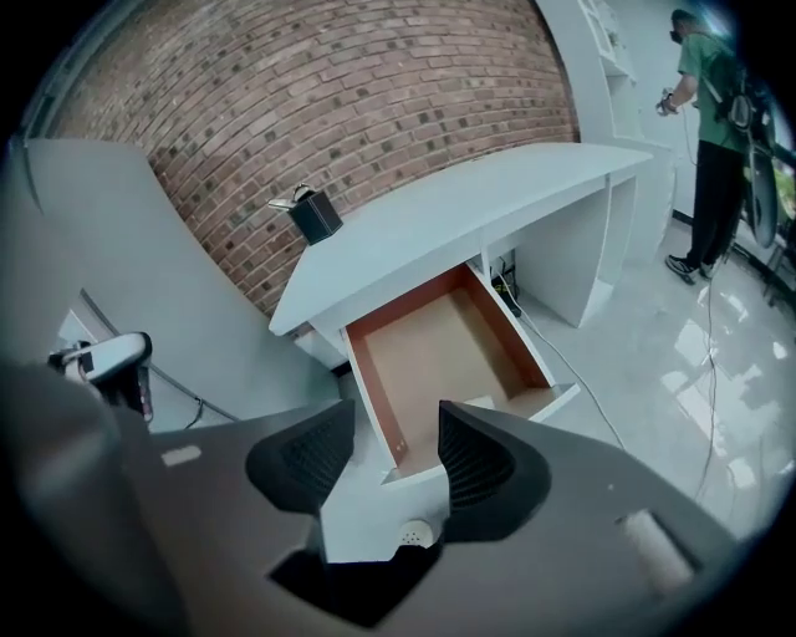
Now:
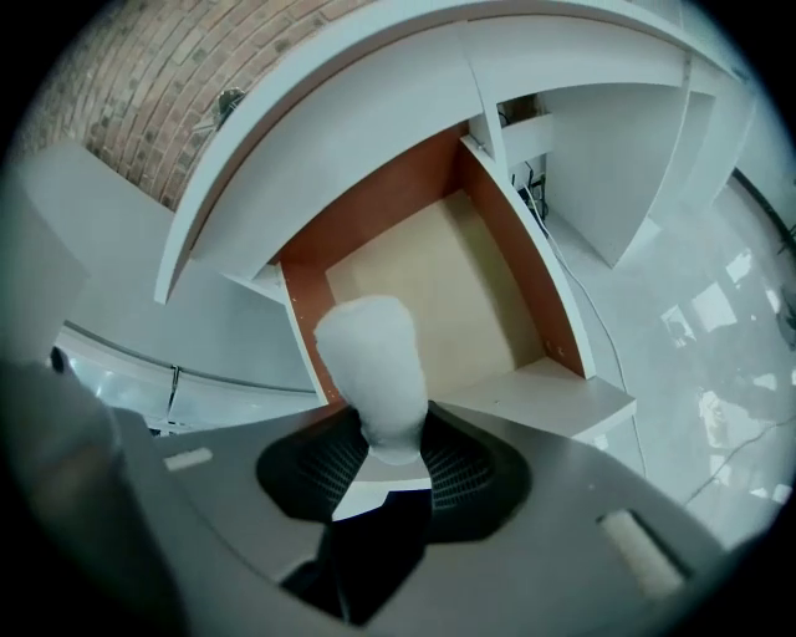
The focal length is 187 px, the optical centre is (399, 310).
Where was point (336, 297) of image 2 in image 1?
[372, 353]
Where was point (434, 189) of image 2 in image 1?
[445, 288]
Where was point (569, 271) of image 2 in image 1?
[541, 335]
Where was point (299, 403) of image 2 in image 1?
hidden
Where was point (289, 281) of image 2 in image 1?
[351, 336]
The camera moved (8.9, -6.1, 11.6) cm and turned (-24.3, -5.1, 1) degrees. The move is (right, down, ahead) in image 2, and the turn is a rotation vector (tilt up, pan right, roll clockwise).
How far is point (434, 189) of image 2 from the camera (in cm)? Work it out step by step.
Same point in image 1: (445, 288)
Lens distortion: too large to triangulate
Estimated depth ≈ 21.8 cm
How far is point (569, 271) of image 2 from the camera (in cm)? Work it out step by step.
Same point in image 1: (541, 335)
Lens distortion: too large to triangulate
Estimated depth ≈ 58.5 cm
